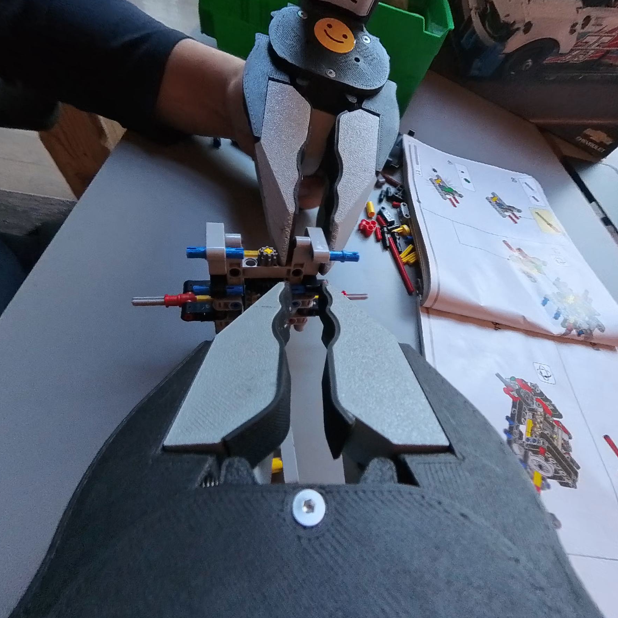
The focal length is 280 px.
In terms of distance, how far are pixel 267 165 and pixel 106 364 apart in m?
0.152

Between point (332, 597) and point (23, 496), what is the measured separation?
7.01 inches

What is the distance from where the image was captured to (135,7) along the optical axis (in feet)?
0.819

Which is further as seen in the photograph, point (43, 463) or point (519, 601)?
point (43, 463)

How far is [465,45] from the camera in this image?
49.1 centimetres

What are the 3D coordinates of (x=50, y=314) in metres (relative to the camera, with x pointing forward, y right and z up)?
(0.180, -0.168, -0.004)

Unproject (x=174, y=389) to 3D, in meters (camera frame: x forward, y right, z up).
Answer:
(0.076, -0.037, -0.022)

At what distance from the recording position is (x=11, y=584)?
0.386 ft

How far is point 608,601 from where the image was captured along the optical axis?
0.153 m

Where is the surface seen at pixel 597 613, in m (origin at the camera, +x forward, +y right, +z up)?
(0.041, 0.043, -0.046)

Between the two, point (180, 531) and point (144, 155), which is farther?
point (144, 155)

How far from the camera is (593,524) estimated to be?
0.564 feet

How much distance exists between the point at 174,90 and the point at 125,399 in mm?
266

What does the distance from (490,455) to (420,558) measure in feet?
0.099

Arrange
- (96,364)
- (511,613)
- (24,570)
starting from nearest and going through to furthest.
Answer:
(511,613)
(24,570)
(96,364)

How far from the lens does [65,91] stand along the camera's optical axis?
266 mm

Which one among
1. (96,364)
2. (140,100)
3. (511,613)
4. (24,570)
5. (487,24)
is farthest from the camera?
(487,24)

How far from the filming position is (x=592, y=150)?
0.479 metres

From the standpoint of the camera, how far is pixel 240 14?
1.114 ft

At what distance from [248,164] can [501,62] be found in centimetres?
49.5

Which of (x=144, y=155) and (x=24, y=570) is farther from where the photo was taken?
(x=144, y=155)

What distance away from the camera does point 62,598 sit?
4.1 cm

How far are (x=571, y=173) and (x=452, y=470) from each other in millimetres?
595
